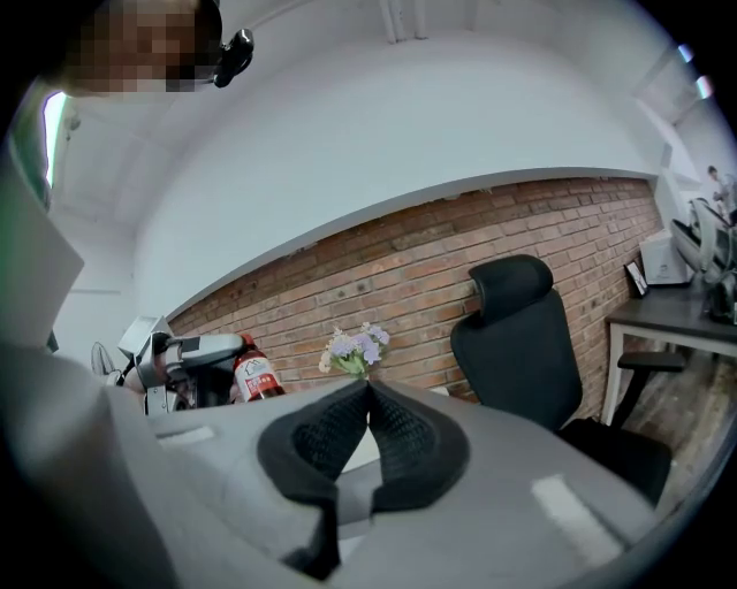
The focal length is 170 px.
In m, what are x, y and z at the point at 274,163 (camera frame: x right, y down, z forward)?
(-0.426, -0.584, 0.615)

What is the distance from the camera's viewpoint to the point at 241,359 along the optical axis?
166 millimetres

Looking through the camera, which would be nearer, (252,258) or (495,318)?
(495,318)

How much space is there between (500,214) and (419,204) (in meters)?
0.33

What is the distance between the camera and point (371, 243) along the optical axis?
0.66m

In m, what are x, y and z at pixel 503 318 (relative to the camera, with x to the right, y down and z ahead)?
(0.406, 0.074, 0.447)

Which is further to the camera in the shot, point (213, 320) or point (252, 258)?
point (213, 320)

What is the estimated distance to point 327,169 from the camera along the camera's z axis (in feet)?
1.81

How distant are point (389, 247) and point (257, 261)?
0.55 metres

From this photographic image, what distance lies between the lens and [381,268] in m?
0.65

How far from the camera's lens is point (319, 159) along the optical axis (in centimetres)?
56.3

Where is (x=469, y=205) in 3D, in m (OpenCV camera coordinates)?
(0.386, -0.342, 0.576)

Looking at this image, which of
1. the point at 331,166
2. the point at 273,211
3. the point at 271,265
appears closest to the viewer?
the point at 331,166

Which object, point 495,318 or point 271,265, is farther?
point 271,265

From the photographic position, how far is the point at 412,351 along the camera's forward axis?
24.24 inches

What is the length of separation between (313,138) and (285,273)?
611 mm

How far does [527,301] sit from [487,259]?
207 millimetres

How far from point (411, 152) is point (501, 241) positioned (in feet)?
1.50

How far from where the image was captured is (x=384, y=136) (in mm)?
509

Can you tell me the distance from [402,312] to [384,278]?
142mm

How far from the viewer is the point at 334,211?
54.2cm

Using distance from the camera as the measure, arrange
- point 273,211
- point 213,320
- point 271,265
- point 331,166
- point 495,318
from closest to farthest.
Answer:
1. point 495,318
2. point 331,166
3. point 273,211
4. point 271,265
5. point 213,320

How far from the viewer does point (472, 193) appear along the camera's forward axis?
572mm
